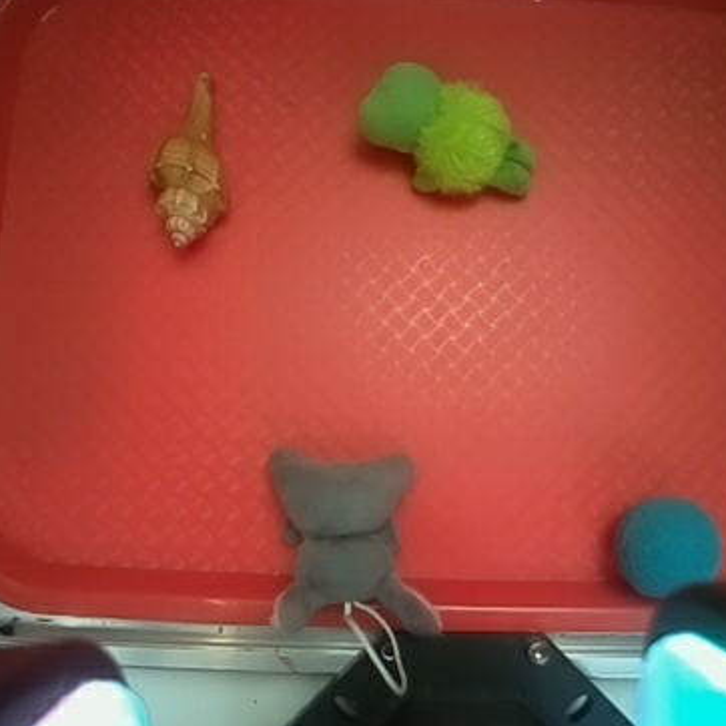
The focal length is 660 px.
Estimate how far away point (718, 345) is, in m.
0.293
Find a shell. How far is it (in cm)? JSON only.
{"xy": [189, 169], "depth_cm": 25.9}
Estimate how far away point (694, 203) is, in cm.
29.8
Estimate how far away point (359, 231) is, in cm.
29.0
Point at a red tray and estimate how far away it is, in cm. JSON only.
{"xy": [434, 510], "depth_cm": 28.1}
